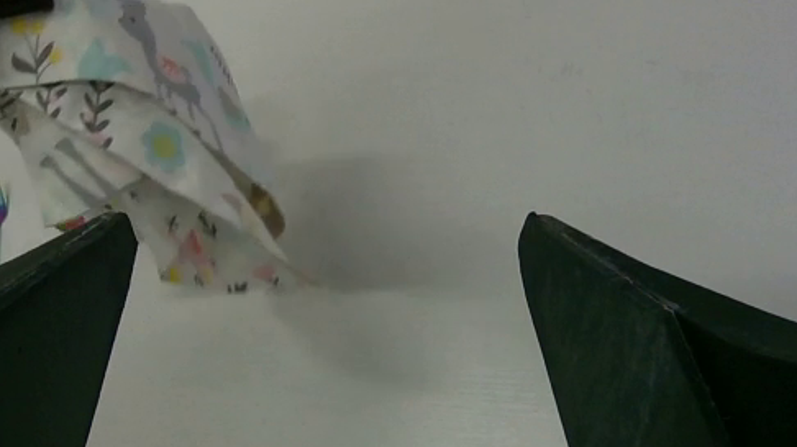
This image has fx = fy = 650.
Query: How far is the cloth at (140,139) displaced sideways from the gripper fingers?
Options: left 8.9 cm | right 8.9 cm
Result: left 8.9 cm
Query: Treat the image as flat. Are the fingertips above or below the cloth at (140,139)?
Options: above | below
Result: below
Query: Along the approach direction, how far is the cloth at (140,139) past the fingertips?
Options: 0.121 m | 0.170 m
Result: 0.121 m
